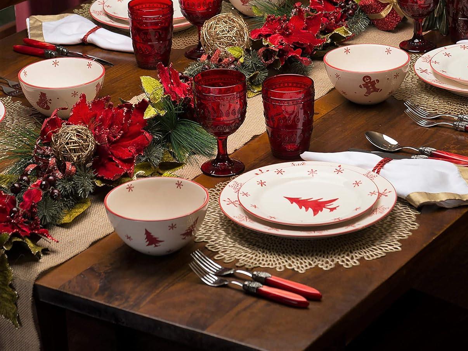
Question: Depth estimate for the white cloth napkin at (x=420, y=178), please. Roughly is fine.
Answer: ~2.1 meters

Question: Is the camera more than 3.2 meters away from the snowflake dinner plate at (x=305, y=233)? (yes/no)
Answer: no

Question: How much distance separates the camera from the gold lace placemat at (x=304, y=250)? Roughly is fine.
Answer: ~1.9 meters

Question: Compute the norm of the vector from the white cloth napkin at (x=420, y=178) to the gold lace placemat at (x=304, y=250). Roughly is fine.
Answer: ~0.3 meters

Question: How much distance separates the camera from point (x=326, y=150)? Roughly is fine.
Answer: ~2.2 meters

Question: Need depth of point (x=450, y=213) from the camera. Roughly is fine.
Answer: ~2.0 meters

